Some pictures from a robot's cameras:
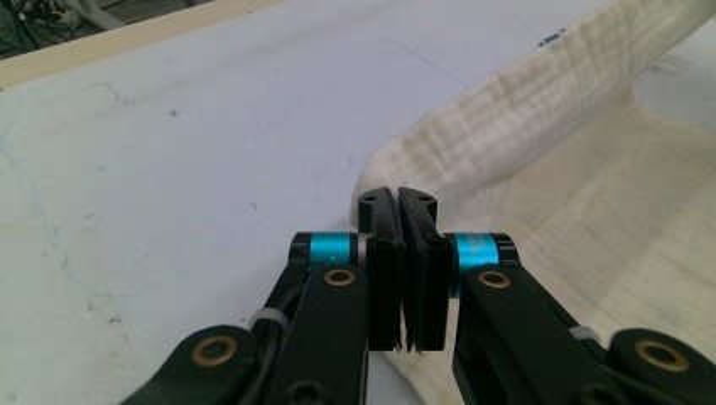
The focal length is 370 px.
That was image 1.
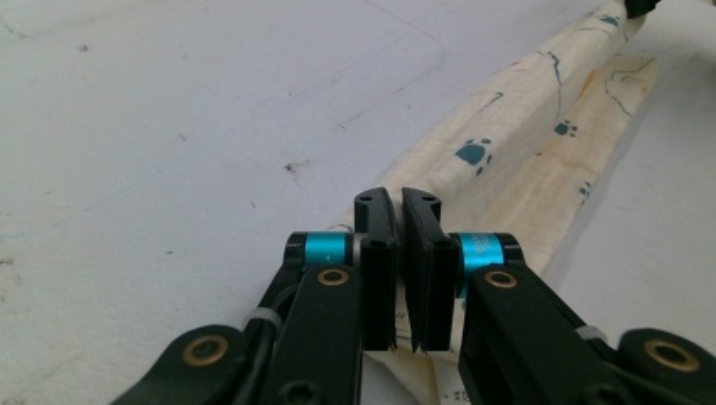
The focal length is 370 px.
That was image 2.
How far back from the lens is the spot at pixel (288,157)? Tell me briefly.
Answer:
Close to 0.185 meters.
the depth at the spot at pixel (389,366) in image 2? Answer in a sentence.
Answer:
The camera is 0.109 meters from the spot at pixel (389,366) in image 2.
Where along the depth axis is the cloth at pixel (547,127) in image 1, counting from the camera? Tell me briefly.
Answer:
About 0.186 meters.
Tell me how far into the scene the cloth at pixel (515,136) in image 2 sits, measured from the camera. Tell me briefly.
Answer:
0.164 meters from the camera.
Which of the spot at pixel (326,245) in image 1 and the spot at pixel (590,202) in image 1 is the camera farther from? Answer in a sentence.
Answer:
The spot at pixel (590,202) in image 1, it's more distant.
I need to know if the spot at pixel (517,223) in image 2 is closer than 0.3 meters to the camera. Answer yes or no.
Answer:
yes
